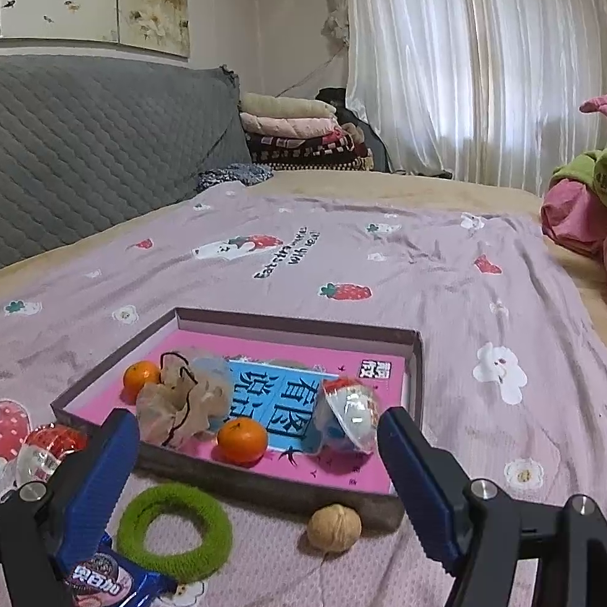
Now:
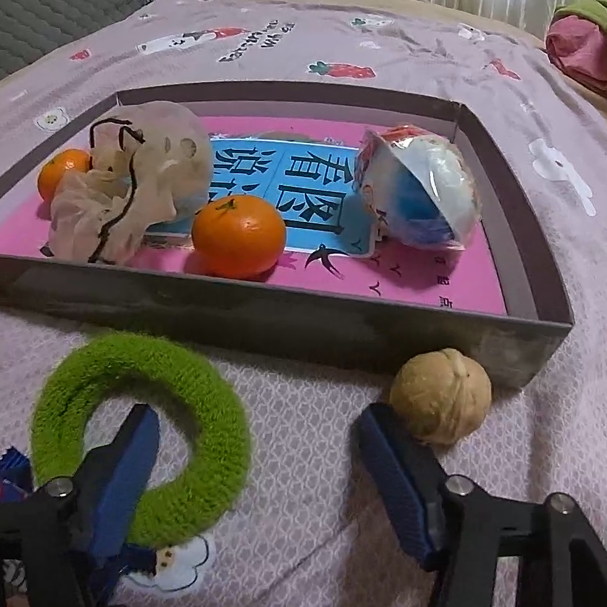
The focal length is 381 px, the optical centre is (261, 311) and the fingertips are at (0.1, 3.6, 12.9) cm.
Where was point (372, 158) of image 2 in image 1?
[319, 400]
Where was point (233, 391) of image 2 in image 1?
[228, 518]
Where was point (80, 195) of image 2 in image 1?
[155, 403]
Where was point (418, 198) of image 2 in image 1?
[337, 428]
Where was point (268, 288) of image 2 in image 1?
[253, 473]
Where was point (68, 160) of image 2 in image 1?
[145, 370]
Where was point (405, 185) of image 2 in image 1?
[331, 420]
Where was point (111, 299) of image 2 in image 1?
[171, 465]
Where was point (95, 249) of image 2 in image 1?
[166, 439]
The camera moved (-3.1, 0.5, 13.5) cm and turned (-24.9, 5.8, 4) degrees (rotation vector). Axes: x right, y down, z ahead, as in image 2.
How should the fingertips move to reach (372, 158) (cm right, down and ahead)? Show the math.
Match in image 1: (319, 400)
Lens distortion: large, but it has little effect on this depth
Corrected for the turn = (319, 400) rotated by (24.9, -5.8, -4) degrees = (279, 229)
Parallax in x = 279 − 372 = -93 px
Pixels from centre = 279 − 261 = 18 px
Depth = (focal length × move right − pixels from centre × move ahead) ÷ parallax = (381 × (-3.1) − 18 × 13.5) ÷ (-93) = (-1181.1 − 243) ÷ (-93) = -1424.1 ÷ (-93) = 15.3 cm
Right of the camera ≈ 4.9 cm
Down from the camera ≈ -6.8 cm
Offset = (right, down, depth) − fingertips = (4.9, -6.8, 15.3) − (0.1, 3.6, 12.9) = (4.8, -10.4, 2.4) cm
Between the fingers? no
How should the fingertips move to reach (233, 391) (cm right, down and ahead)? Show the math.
Match in image 1: (228, 518)
Lens distortion: too large to triangulate
Depth ≈ 11.5 cm
Right of the camera = (x − centre x) × depth ÷ focal length = (233 − 261) × 11.5 ÷ 381 = -0.8 cm
Down from the camera = (y − centre y) × depth ÷ focal length = (391 − 311) × 11.5 ÷ 381 = 2.4 cm
Offset = (right, down, depth) − fingertips = (-0.8, 2.4, 11.5) − (0.1, 3.6, 12.9) = (-0.9, -1.2, -1.4) cm
Between the fingers? maybe
